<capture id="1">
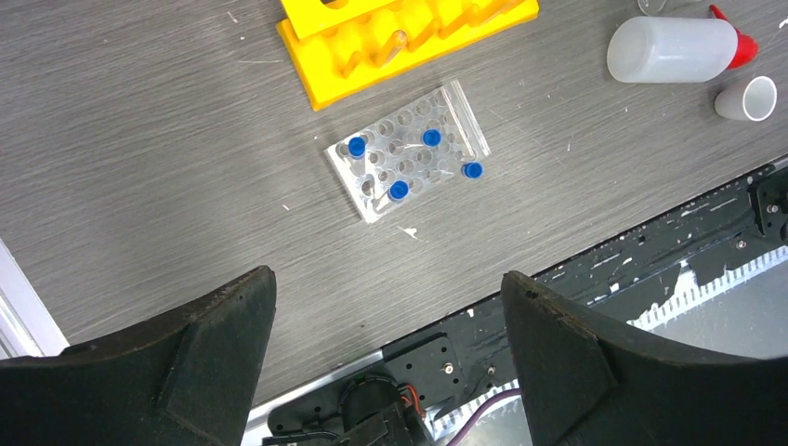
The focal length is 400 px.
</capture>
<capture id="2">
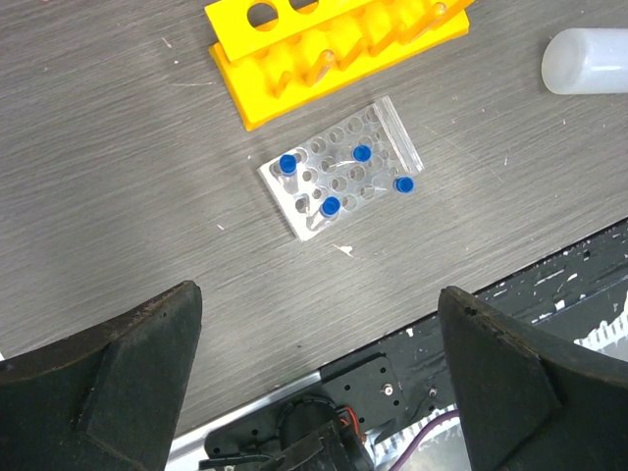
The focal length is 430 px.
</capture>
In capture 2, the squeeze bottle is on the right.
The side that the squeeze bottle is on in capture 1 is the right.
